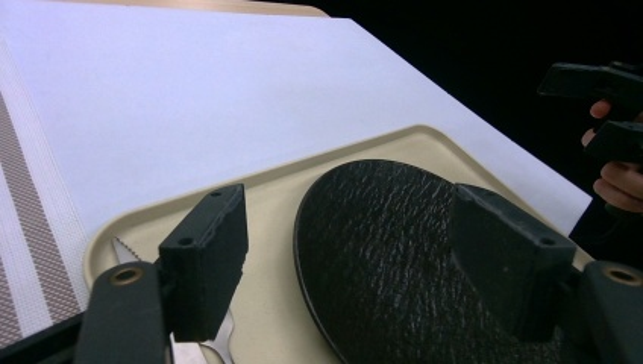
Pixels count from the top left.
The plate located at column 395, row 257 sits 9.7 inches from the camera.
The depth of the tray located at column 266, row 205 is 9.9 inches.
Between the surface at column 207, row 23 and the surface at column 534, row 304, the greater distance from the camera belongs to the surface at column 207, row 23.
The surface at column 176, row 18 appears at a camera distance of 16.0 inches.
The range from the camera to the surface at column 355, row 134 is 14.6 inches.
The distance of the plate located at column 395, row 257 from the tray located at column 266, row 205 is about 4.1 inches.
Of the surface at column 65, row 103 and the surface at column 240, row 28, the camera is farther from the surface at column 240, row 28.
